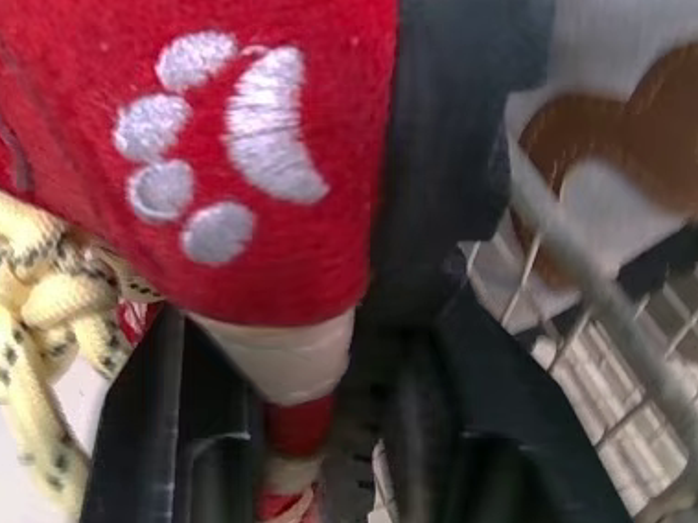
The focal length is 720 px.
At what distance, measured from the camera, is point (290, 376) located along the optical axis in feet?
0.217

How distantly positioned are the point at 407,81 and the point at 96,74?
24mm

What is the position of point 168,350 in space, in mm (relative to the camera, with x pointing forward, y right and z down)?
(71, -18, 9)

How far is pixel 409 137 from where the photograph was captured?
5.9cm

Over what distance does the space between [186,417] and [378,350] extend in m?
0.022

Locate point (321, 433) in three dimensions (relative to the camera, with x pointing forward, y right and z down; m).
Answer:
(0.079, -0.003, 0.018)

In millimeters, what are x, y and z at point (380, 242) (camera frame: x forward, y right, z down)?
(63, 2, -2)

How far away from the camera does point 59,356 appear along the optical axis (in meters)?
0.091

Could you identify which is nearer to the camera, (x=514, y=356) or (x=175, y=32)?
(x=175, y=32)

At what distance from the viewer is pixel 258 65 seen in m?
0.051

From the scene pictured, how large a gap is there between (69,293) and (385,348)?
40 millimetres

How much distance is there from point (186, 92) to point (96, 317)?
4.8 cm

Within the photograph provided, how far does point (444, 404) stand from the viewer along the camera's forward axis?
68mm

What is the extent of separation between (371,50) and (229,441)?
0.113ft

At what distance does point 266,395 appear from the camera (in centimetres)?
6.8

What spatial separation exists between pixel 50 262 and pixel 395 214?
0.049m

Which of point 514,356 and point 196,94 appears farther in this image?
point 514,356

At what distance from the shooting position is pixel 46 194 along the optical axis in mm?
61

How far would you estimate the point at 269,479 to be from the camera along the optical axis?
8.1 centimetres

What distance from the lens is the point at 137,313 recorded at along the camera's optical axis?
0.093m
